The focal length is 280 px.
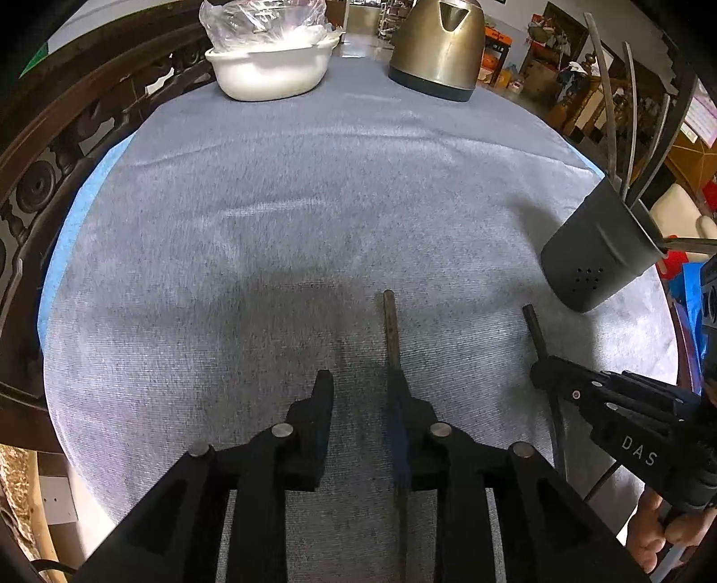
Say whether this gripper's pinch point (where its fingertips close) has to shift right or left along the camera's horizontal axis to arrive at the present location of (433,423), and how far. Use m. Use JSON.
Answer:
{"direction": "right", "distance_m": 0.026}

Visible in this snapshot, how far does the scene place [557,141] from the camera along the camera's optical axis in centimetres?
37.1

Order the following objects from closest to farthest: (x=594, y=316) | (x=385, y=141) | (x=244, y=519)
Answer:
(x=244, y=519) < (x=594, y=316) < (x=385, y=141)

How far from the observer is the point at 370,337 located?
0.492 feet

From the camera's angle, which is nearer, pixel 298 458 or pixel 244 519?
pixel 244 519

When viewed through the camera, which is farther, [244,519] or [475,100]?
[475,100]

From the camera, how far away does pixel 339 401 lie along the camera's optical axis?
0.436 feet

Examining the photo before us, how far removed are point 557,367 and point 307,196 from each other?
0.205 m

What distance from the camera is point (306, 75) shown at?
0.823 feet

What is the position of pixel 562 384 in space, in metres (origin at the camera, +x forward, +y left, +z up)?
(0.122, -0.118, -0.044)

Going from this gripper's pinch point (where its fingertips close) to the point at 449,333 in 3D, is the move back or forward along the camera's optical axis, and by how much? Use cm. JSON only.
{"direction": "forward", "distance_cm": 2.6}

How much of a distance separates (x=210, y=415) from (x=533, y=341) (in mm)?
205

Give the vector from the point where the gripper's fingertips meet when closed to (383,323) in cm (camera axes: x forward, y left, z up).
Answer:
(2.4, -1.5, 2.6)

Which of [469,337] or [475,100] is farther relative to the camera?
[475,100]

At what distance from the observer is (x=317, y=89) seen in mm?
292

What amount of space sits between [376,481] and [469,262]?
152 mm

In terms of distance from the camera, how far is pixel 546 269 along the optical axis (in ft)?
0.620

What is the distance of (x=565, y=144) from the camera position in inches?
14.93

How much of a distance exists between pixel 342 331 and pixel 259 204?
0.113 metres

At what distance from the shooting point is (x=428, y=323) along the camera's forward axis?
15.8cm

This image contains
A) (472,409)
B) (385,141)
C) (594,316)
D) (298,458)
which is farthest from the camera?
(385,141)

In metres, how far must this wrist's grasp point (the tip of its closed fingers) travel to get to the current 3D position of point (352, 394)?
0.011

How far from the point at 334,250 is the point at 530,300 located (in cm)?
14.7

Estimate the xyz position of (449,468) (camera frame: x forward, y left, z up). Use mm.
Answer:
(63, -25, -44)

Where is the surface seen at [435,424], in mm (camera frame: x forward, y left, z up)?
(80, -25, -37)

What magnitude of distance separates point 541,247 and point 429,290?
0.442 feet

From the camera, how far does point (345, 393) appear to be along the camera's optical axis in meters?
0.135
